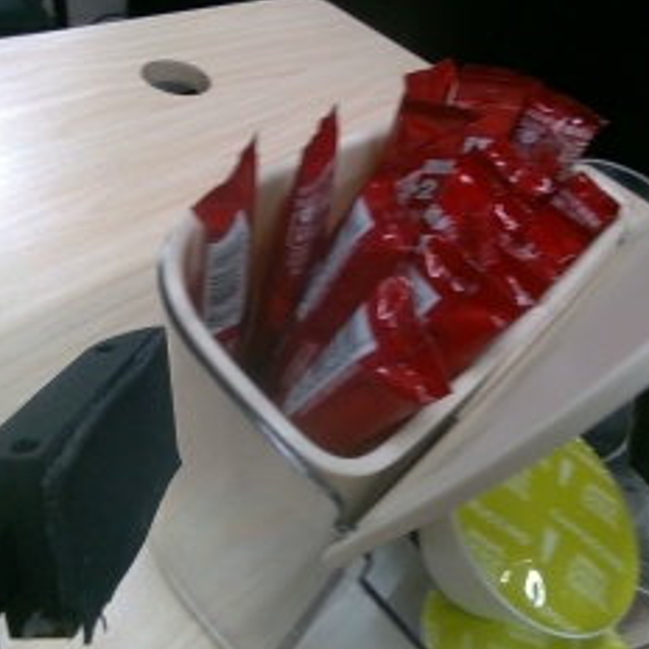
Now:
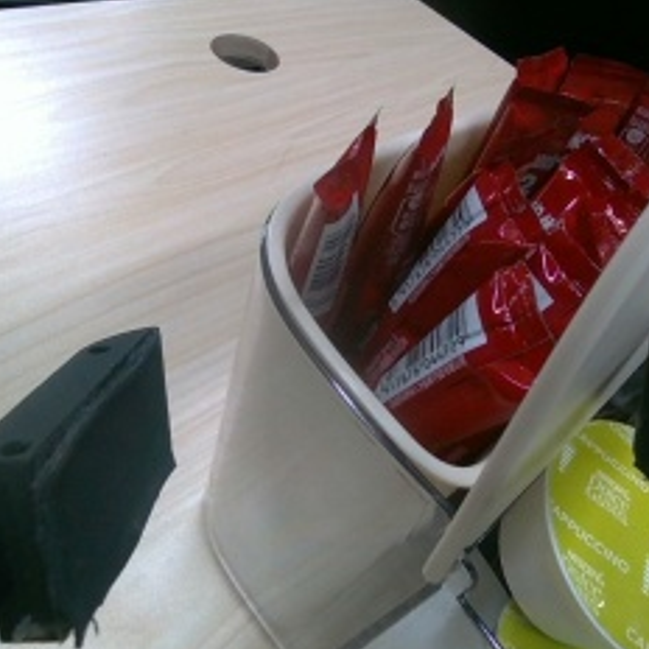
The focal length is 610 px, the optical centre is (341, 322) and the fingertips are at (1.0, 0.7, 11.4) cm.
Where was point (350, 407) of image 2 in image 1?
[256, 420]
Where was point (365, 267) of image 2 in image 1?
[270, 278]
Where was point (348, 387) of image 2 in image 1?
[249, 402]
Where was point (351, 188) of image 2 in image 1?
[233, 209]
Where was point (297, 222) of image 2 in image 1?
[190, 243]
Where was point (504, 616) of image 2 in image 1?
[430, 599]
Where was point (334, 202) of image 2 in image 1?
[216, 223]
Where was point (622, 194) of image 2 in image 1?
[507, 193]
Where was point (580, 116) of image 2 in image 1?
[470, 122]
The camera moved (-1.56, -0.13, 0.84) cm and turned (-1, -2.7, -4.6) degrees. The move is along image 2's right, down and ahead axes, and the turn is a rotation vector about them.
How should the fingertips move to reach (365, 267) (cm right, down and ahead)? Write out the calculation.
Same point in image 1: (270, 278)
Lens distortion: small
With the camera's turn undone = (270, 278) rotated by (1, 2.7, 4.6) degrees = (303, 263)
Shift in x = 303 - 365 = -62 px
Pixels from centre = 303 - 341 = -38 px
Depth = (focal length · move right - pixels from centre · move ahead) / shift = (610 · (-1.56) - (-38) · 0.84) / (-62) = (-951.6 - (-31.92)) / (-62) = -919.68 / (-62) = 14.8 cm
Right of the camera = (x - centre x) · depth / focal length = (365 - 341) · 14.8 / 610 = 0.6 cm
Down from the camera = (y - centre y) · depth / focal length = (267 - 322) · 14.8 / 610 = -1.3 cm
Offset = (right, down, depth) - fingertips = (0.6, -1.3, 14.8) - (1.0, 0.7, 11.4) = (-0.4, -2.0, 3.4) cm
Between the fingers? no
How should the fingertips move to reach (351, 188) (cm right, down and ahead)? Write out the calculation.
Same point in image 1: (233, 209)
Lens distortion: small
With the camera's turn undone = (233, 209) rotated by (1, 2.7, 4.6) degrees = (272, 192)
Shift in x = 272 - 351 = -79 px
Pixels from centre = 272 - 341 = -69 px
Depth = (focal length · move right - pixels from centre · move ahead) / shift = (610 · (-1.56) - (-69) · 0.84) / (-79) = (-951.6 - (-57.96)) / (-79) = -893.64 / (-79) = 11.3 cm
Right of the camera = (x - centre x) · depth / focal length = (351 - 341) · 11.3 / 610 = 0.2 cm
Down from the camera = (y - centre y) · depth / focal length = (188 - 322) · 11.3 / 610 = -2.5 cm
Offset = (right, down, depth) - fingertips = (0.2, -2.5, 11.3) - (1.0, 0.7, 11.4) = (-0.8, -3.2, -0.1) cm
Between the fingers? no
